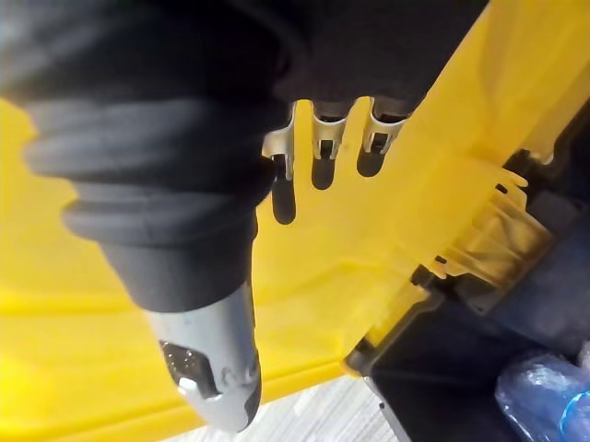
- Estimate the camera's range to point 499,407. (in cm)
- 34.9 cm
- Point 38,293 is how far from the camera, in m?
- 0.166 m
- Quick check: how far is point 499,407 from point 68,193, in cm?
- 49.6 cm
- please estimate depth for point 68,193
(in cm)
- 14.5 cm
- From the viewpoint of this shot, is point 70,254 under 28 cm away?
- yes
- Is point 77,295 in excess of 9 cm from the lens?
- yes
